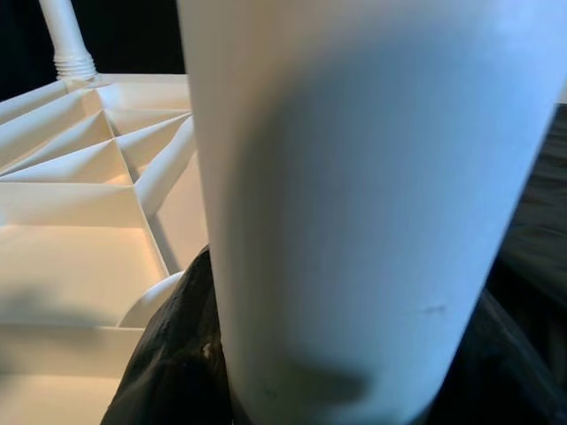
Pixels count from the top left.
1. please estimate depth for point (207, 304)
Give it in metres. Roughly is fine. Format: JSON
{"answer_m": 0.06}
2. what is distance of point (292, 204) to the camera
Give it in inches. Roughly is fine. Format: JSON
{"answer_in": 2}
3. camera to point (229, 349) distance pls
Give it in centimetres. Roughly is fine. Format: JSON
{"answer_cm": 6}
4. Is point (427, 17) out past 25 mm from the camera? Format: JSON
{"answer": true}
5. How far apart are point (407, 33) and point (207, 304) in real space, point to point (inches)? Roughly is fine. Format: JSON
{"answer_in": 2}
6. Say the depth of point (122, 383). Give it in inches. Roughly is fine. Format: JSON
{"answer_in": 2}
